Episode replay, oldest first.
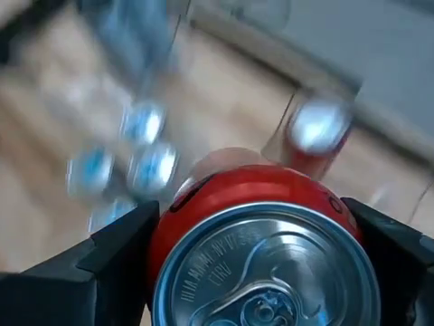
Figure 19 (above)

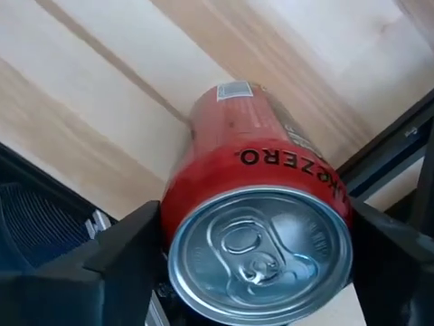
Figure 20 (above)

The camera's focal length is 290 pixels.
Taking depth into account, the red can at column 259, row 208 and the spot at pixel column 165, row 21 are 13.3cm apart.
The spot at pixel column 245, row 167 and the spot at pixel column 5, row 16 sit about 17.8cm from each other.
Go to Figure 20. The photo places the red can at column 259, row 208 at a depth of 8.0cm.
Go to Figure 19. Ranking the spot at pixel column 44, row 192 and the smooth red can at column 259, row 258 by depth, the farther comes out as the spot at pixel column 44, row 192.
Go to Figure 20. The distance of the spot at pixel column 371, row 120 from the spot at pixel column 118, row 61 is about 16.3cm.
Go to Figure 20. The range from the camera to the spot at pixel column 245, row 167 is 7.9cm.
